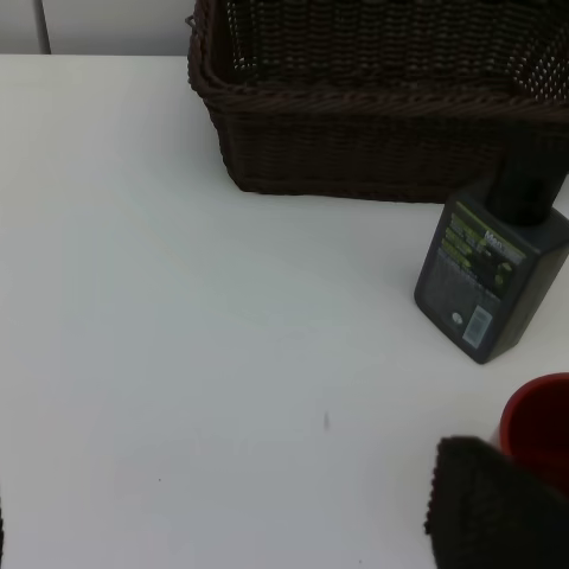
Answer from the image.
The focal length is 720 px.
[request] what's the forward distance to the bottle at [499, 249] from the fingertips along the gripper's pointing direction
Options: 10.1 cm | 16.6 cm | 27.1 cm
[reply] 27.1 cm
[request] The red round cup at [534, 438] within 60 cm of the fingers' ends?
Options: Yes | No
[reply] Yes
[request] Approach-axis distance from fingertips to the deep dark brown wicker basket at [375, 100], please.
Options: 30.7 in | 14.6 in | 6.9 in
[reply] 14.6 in
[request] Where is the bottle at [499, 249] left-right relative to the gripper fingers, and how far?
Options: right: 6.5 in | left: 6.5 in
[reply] right: 6.5 in
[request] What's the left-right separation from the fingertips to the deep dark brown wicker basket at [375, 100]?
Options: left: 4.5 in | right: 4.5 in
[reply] right: 4.5 in
